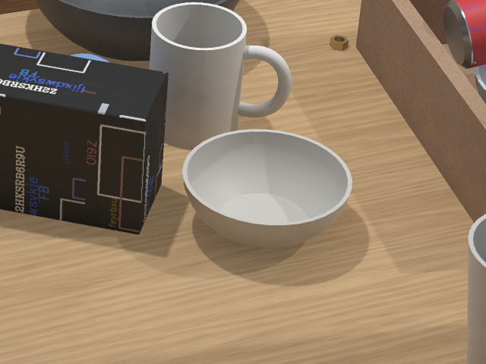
- I need to know if the nut at (339,42) is closer than 1 meter to the camera. Reply YES or NO.
= NO
- From where this photo was taken, how far away is the surface at (471,119), in m? Roughly is fine. Leave out the unit.
= 1.4
- How far from the camera would you say the bowl at (266,186) is, in m? Roughly is fine. Leave out the unit.
= 1.4
- What depth would a depth sensor at the camera report for the surface at (162,185), in m? Roughly is fine. Leave out the unit.
= 1.4
- Please estimate how far the nut at (339,42) lies from the bowl at (266,186). [m] Roughly is fine. Leave out the unit.
= 0.2
- How far is the mug at (208,71) from me, looking through this camera, in m? Roughly is fine. Leave out the unit.
= 1.4
- Please give distance of the surface at (440,202) from the surface at (305,203). [m] Roughly is fine. Leave out the unit.
= 0.1
